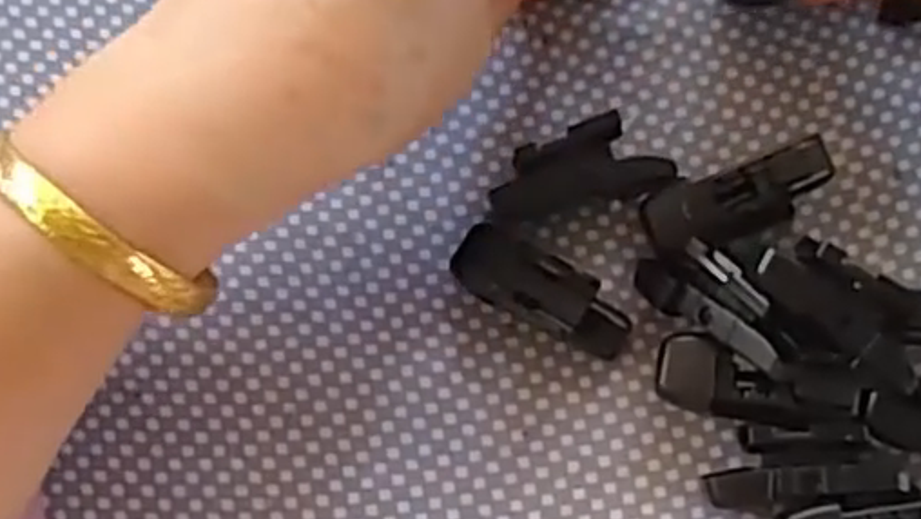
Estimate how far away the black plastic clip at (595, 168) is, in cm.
27.4
